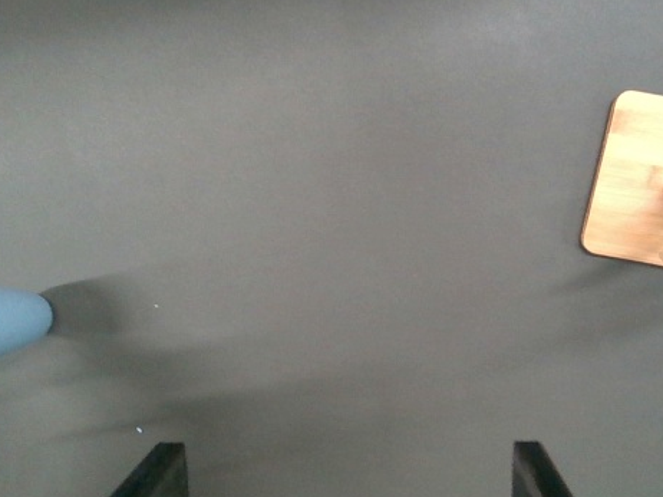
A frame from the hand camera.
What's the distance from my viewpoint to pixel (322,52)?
569 millimeters
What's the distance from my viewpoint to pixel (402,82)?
560 millimeters
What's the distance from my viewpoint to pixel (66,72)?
619 millimeters
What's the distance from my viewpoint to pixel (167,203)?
622 millimeters
